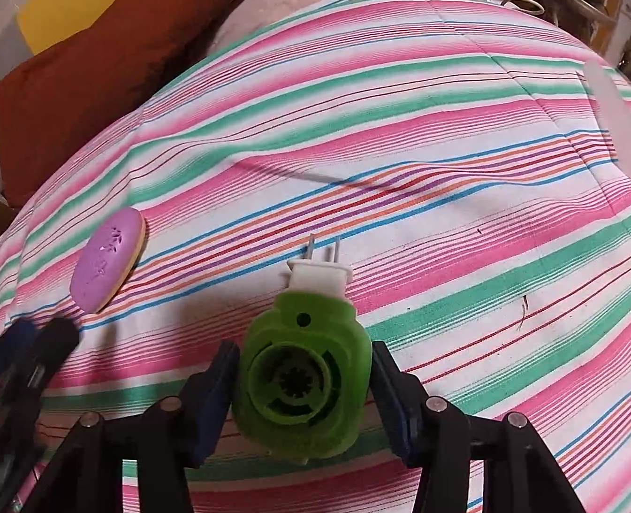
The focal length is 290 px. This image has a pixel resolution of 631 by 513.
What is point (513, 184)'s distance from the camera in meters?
0.13

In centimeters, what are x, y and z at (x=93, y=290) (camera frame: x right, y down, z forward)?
(-13.2, 1.8, 13.4)

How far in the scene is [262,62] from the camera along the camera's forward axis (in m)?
0.21

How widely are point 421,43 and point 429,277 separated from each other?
212 millimetres

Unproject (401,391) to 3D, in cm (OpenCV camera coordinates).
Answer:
(2.7, 4.1, 7.8)

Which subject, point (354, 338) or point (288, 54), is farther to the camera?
point (288, 54)

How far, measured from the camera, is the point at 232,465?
0.345 ft

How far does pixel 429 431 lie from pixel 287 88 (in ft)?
0.71

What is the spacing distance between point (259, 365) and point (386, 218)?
0.09 m

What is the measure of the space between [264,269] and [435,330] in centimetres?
8.5

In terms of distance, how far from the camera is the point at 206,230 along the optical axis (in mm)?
154

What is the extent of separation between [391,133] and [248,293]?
0.12m

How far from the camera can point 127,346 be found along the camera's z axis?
0.14 m

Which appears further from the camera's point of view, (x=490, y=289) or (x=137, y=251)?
(x=137, y=251)

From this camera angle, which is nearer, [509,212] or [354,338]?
[354,338]

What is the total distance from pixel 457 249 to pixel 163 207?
171 millimetres

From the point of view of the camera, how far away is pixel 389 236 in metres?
0.14

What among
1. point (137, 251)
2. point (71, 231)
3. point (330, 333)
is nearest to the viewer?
point (330, 333)

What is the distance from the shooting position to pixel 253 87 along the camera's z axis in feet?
0.63

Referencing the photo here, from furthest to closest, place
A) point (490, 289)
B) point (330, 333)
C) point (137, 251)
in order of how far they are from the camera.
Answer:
point (137, 251), point (490, 289), point (330, 333)

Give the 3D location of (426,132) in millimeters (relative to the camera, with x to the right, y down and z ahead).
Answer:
(67, -75, 154)

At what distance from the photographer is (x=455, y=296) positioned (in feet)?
0.39

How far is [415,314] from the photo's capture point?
0.12 meters
